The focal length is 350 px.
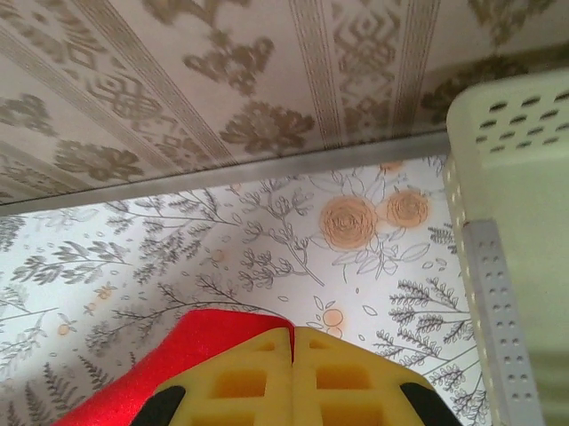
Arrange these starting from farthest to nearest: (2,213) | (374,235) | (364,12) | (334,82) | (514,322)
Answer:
(2,213) > (374,235) > (334,82) > (364,12) > (514,322)

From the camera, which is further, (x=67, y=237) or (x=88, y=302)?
(x=67, y=237)

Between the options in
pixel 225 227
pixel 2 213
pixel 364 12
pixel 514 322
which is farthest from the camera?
pixel 2 213

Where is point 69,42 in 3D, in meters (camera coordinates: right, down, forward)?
(-0.104, -0.082, 0.164)

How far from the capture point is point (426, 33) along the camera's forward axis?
174 mm

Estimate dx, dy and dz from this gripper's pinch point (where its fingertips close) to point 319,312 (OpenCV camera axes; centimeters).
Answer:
(2.0, 3.1, 13.7)

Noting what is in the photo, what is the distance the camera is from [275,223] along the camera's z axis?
25.4cm

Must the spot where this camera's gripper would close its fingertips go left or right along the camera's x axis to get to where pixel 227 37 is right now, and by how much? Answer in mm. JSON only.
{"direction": "left", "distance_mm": 30}

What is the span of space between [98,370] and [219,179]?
16.7 centimetres

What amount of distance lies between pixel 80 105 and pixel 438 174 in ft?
0.771

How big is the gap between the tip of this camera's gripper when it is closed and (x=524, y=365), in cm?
9.8

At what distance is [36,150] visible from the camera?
9.96 inches

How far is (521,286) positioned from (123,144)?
280 millimetres

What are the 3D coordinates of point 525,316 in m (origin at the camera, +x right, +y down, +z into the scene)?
(0.138, 0.060, 0.198)

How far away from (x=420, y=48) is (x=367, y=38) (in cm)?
3.1

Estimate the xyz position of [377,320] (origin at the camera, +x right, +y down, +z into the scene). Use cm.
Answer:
(5.8, 6.9, 22.1)

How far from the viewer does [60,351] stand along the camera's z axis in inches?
10.29

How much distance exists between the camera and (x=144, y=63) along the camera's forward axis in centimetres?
18.0

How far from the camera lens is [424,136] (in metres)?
0.260

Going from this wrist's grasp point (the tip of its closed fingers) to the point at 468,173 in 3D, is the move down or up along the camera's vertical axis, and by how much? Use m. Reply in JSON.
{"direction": "up", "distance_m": 0.053}

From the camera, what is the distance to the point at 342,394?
0.060m

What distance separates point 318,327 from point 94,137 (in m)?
0.203

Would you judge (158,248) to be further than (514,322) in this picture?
Yes

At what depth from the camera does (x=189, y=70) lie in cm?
18.7

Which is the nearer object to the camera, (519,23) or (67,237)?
(519,23)

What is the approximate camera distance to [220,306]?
24.6 centimetres

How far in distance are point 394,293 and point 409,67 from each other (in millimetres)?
138
